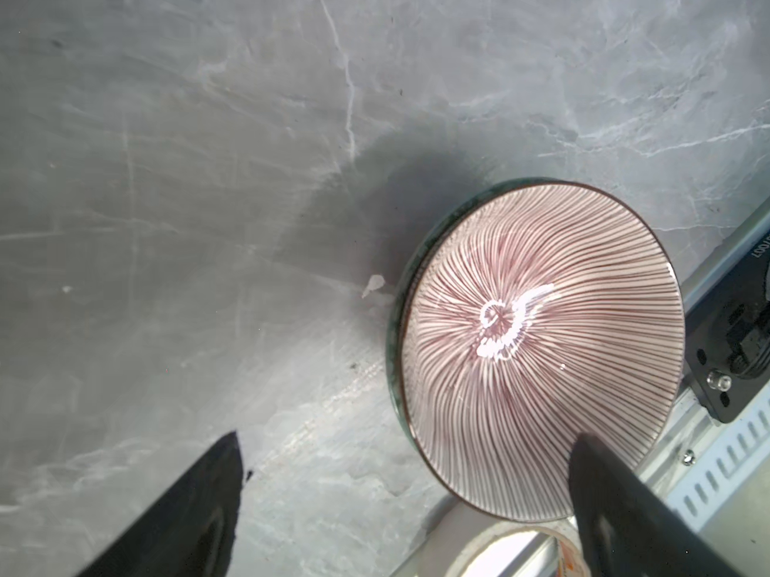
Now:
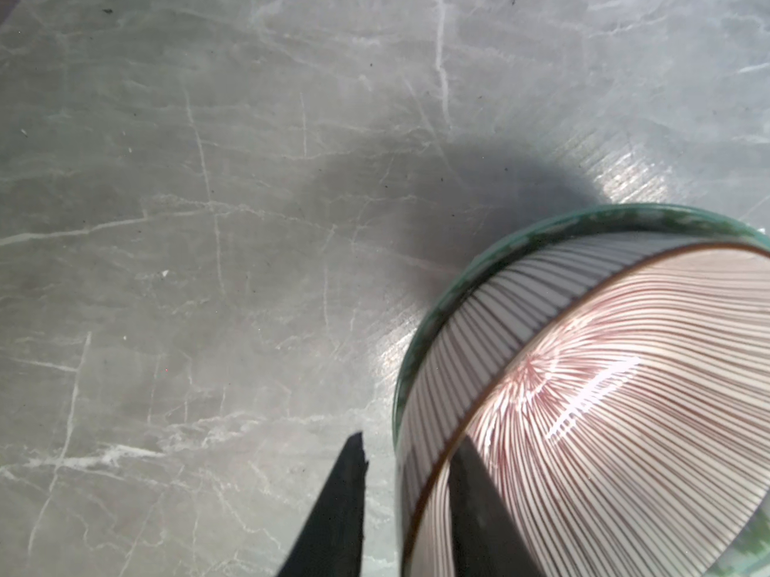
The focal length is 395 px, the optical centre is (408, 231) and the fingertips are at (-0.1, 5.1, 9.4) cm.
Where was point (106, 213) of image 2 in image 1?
[8, 225]
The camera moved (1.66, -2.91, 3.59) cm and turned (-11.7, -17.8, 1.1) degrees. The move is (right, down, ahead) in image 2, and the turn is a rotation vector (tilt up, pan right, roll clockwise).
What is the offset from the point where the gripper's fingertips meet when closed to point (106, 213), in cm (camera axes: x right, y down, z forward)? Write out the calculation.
Match in image 1: (8, 225)
Lens distortion: small
Corrected for the turn = (8, 225) rotated by (11.7, 17.8, -1.1) degrees = (196, 158)
Disparity in x = 196 - 106 = 90 px
Pixels from centre = 196 - 408 = -212 px
Depth = (focal length · move right - pixels from centre · move ahead) / disparity = (395 · 1.66 - (-212) · 3.59) / 90 = (655.7 - (-761.08)) / 90 = 1416.78 / 90 = 15.7 cm
Right of the camera = (x - centre x) · depth / focal length = (106 - 408) · 15.7 / 395 = -12.0 cm
Down from the camera = (y - centre y) · depth / focal length = (213 - 231) · 15.7 / 395 = -0.7 cm
Offset = (right, down, depth) - fingertips = (-12.0, -0.7, 15.7) - (-0.1, 5.1, 9.4) = (-11.9, -5.8, 6.3) cm
Between the fingers? no
